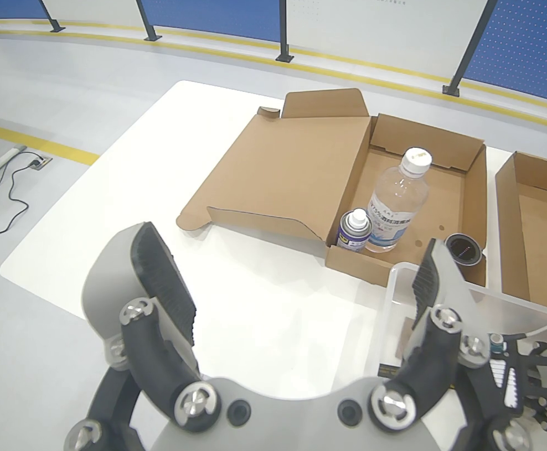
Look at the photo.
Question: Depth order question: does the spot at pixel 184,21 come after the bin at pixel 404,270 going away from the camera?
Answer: Yep.

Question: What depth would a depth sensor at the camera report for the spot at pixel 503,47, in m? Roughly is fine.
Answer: About 1.66 m.

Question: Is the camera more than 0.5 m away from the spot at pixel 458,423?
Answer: Nope.

